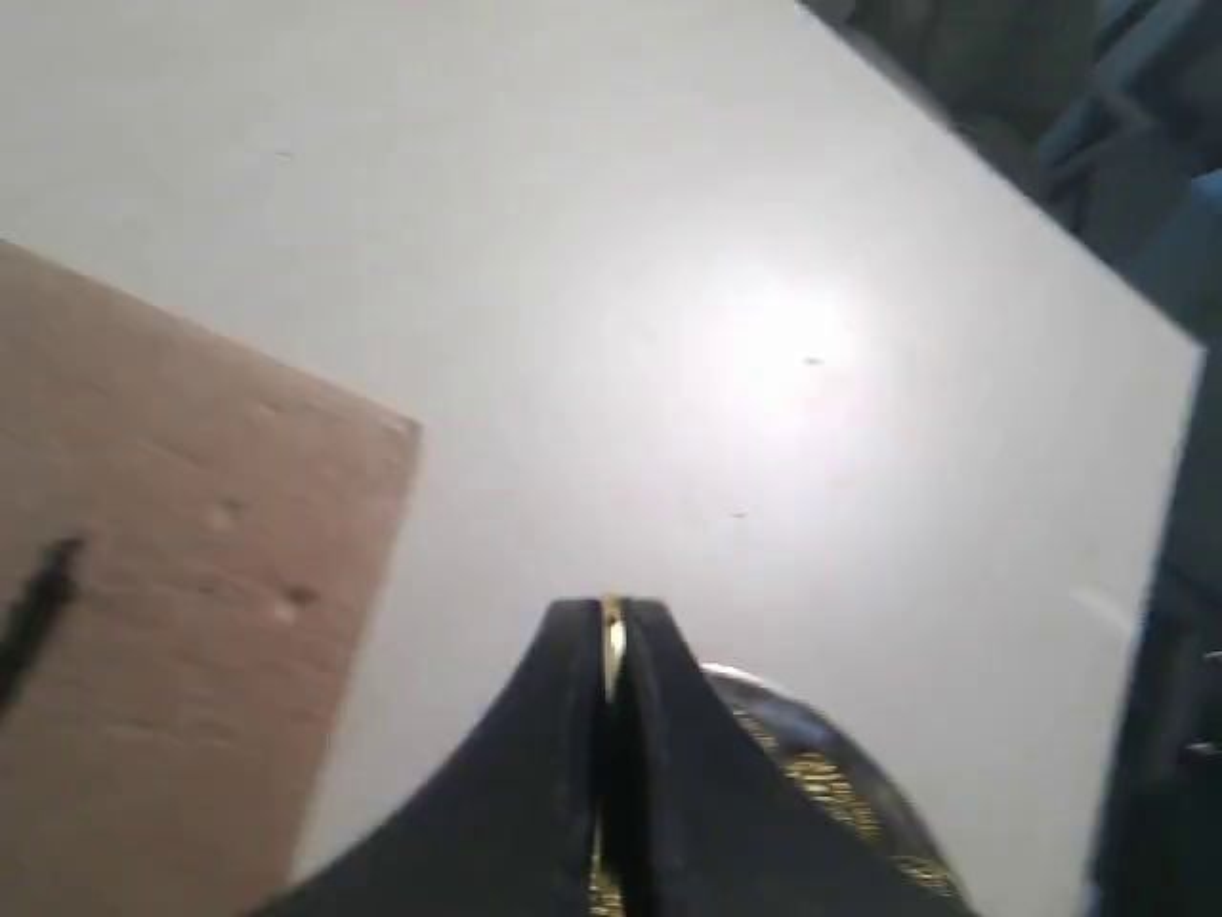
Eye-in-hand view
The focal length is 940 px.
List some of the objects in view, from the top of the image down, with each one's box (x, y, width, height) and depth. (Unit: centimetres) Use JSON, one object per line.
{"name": "wooden cutting board", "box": [0, 243, 420, 674], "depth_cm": 23.0}
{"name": "metal bowl", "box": [701, 663, 265, 241], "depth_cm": 37.8}

